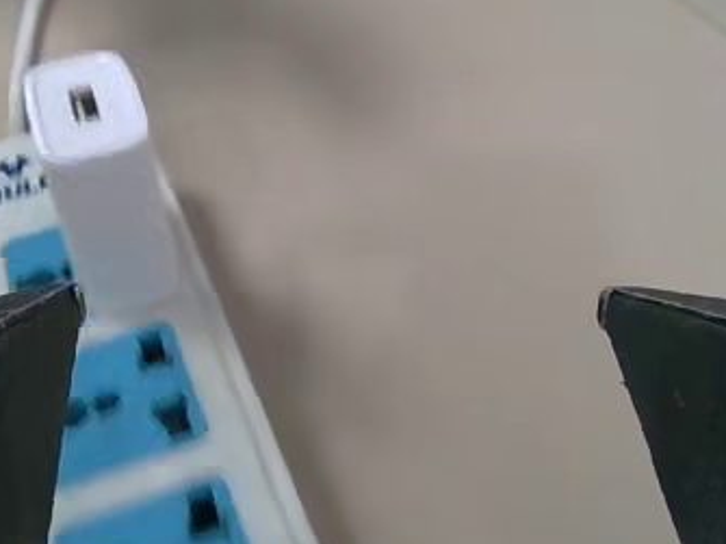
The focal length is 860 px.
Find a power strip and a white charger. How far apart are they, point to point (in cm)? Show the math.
Power strip: pixel (187, 542), depth ≈ 17.0 cm
White charger: pixel (85, 113), depth ≈ 18.6 cm
Gap in the image plane ≈ 9.0 cm
Depth gap = 18.6 - 17.0 = 1.6 cm
Total distance = √(gap in the image plane² + depth gap²) = √(9.0² + 1.6²) = 9.1 cm
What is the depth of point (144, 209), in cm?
19.2
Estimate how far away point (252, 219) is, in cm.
27.1
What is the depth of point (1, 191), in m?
0.241
